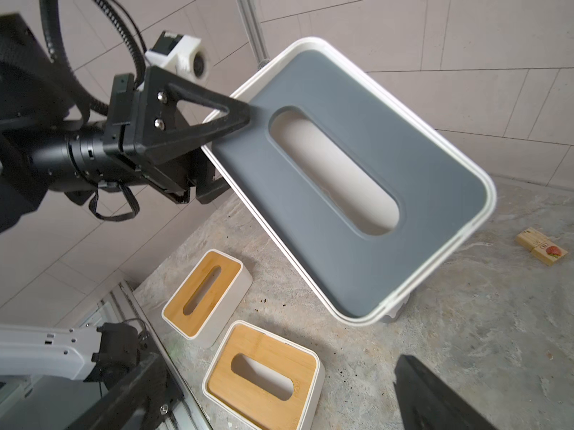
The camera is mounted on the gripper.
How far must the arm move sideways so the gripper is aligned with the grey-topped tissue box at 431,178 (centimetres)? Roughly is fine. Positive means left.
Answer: -10
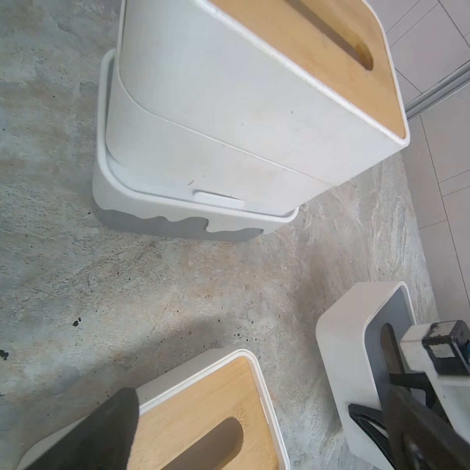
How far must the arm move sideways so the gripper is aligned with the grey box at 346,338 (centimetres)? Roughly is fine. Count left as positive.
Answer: -9
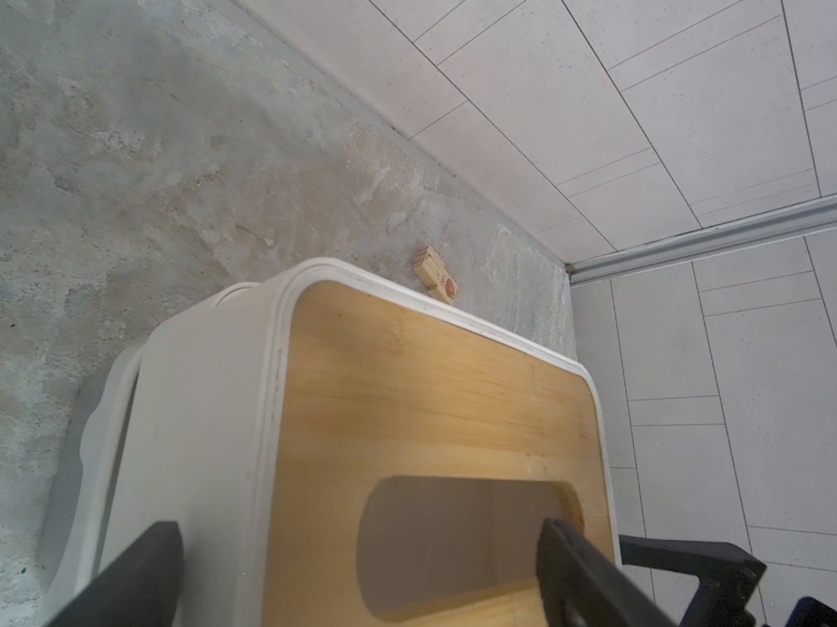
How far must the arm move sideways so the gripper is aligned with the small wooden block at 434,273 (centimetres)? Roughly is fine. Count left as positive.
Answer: -7
